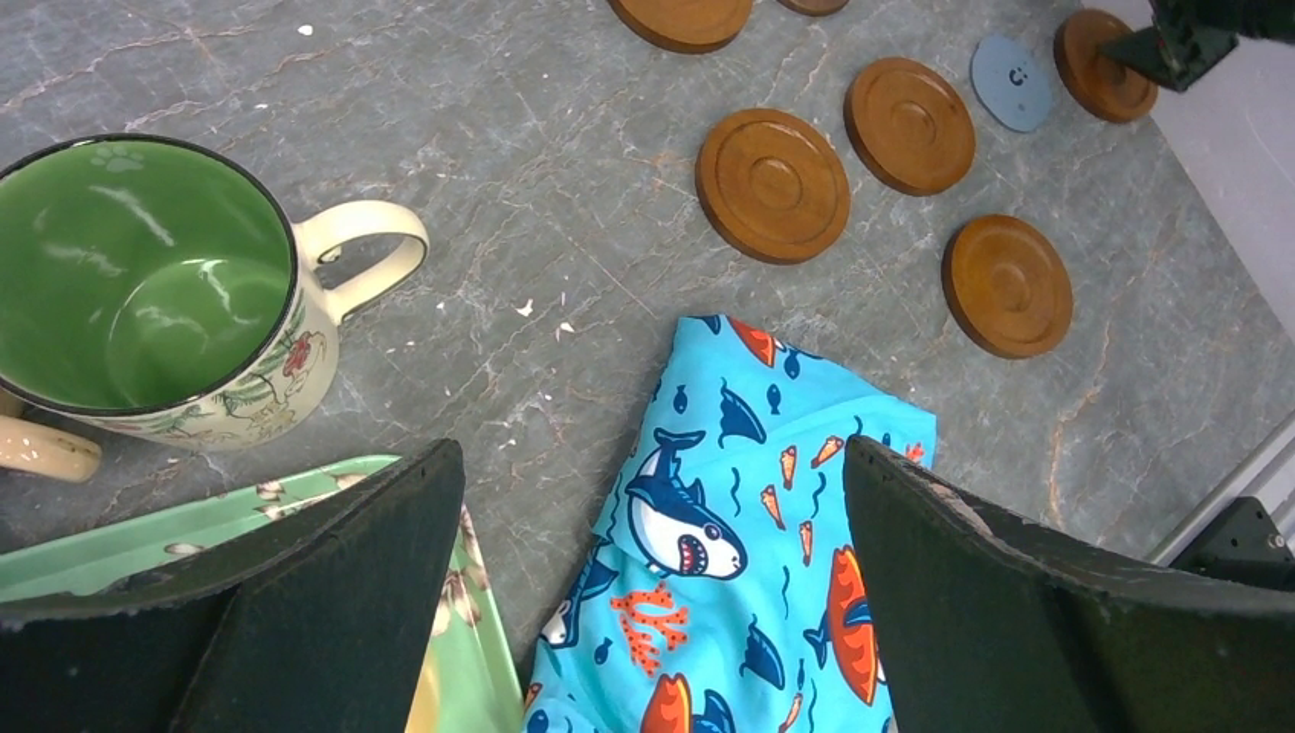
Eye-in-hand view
<question>Would you say the green-lined mug or the ringed brown wooden coaster at <770, 171> is farther from the camera?</question>
<answer>The ringed brown wooden coaster.</answer>
<question>Which is the more faraway one, the blue fish-print cloth or the orange-brown ringed coaster at <910, 129>?</question>
<answer>The orange-brown ringed coaster.</answer>
<question>How far apart, point to point, are the blue fish-print cloth at <707, 634> and the orange-brown ringed coaster at <910, 129>?</question>
<answer>38.7 centimeters.</answer>
<question>The ringed brown wooden coaster at <770, 171> from the green-lined mug at <173, 316>, distance?</question>
<answer>34.9 centimeters.</answer>
